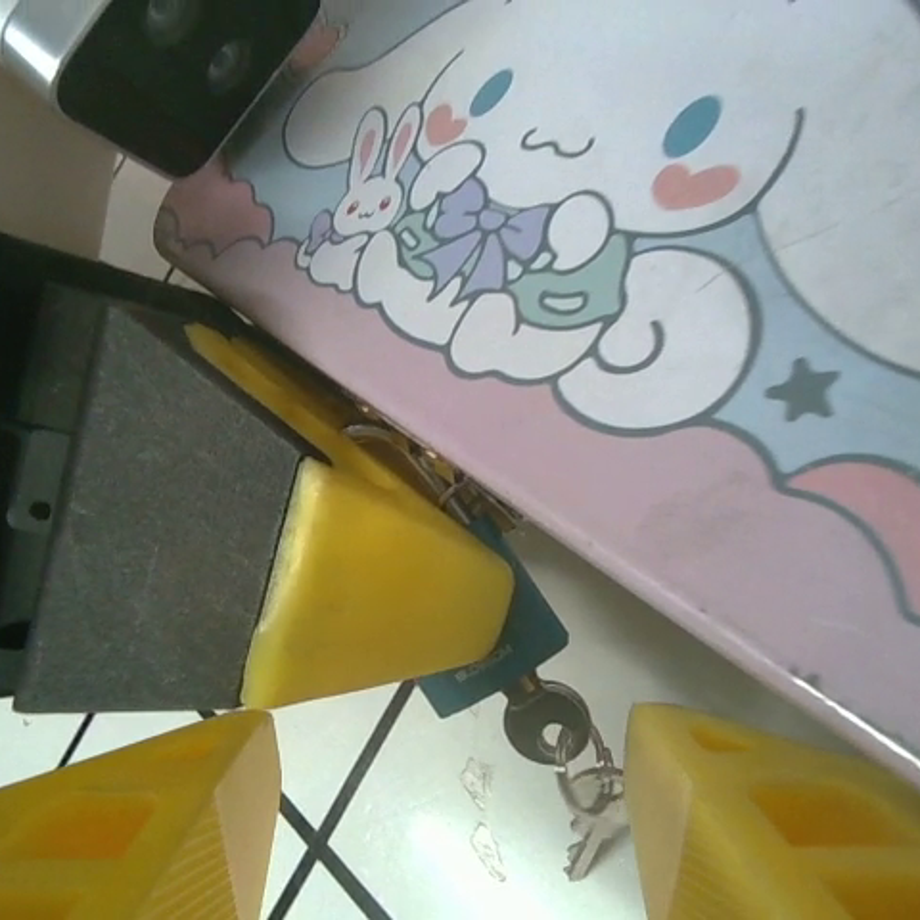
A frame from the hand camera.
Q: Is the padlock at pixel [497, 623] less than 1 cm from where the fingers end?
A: Nope
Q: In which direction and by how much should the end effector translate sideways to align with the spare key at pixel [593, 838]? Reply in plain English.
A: Compared with the fingertips, the spare key at pixel [593, 838] sits off to the side by 2.8 cm to the right.
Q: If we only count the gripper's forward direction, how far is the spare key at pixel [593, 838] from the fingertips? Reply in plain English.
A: Looking down the gripper's axis, the fingertips are behind the spare key at pixel [593, 838] by 2.8 cm.
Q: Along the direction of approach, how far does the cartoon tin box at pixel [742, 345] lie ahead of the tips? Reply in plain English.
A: Counting only the direction the gripper points, the cartoon tin box at pixel [742, 345] is ahead of the jaw tips by 0.9 cm.
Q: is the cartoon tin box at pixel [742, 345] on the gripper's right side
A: Yep
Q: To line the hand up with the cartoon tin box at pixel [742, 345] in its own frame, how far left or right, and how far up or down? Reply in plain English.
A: To center the cartoon tin box at pixel [742, 345] on the tool axis, the gripper moves 3.0 cm to the right and 4.9 cm up.
